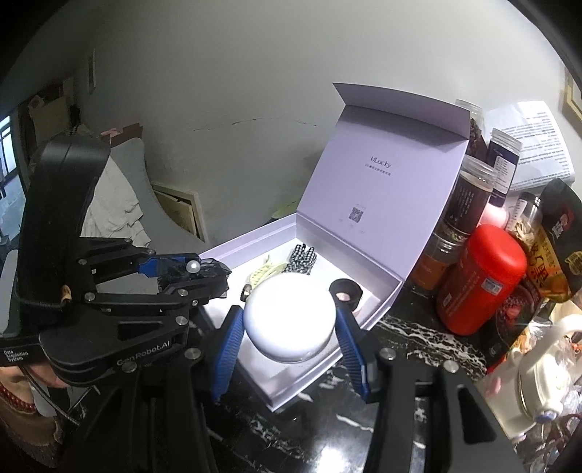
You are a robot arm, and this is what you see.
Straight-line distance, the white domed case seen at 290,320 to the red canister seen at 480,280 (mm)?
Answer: 261
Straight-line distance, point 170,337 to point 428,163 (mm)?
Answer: 333
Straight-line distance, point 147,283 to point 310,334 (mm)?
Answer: 778
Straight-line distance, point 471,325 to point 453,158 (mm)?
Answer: 238
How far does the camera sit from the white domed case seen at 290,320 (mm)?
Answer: 105
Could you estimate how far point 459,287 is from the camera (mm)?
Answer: 241
